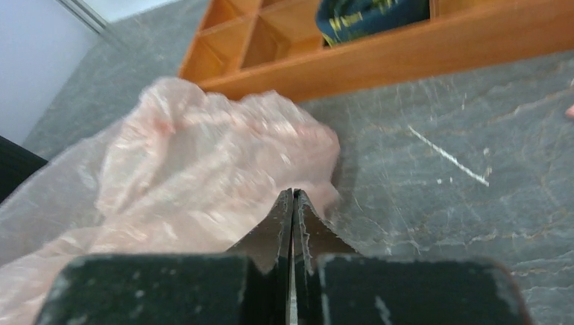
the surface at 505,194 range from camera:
185 mm.
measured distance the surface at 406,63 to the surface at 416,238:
131 mm.
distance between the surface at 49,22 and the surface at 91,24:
82 mm.
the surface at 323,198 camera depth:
228 mm.
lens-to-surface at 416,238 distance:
197 mm.
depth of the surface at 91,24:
762 mm.
